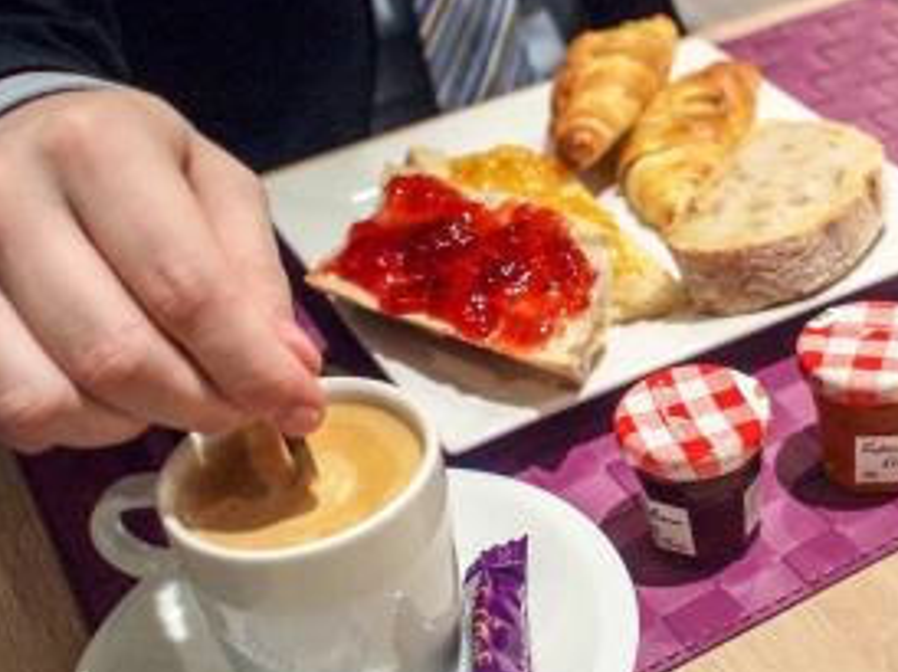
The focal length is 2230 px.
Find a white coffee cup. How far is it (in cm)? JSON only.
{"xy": [319, 594], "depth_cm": 51.9}
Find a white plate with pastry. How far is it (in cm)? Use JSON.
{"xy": [634, 263], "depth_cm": 69.9}
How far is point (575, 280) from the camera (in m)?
0.668
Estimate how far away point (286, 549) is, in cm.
51.7
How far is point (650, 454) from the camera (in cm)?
58.0
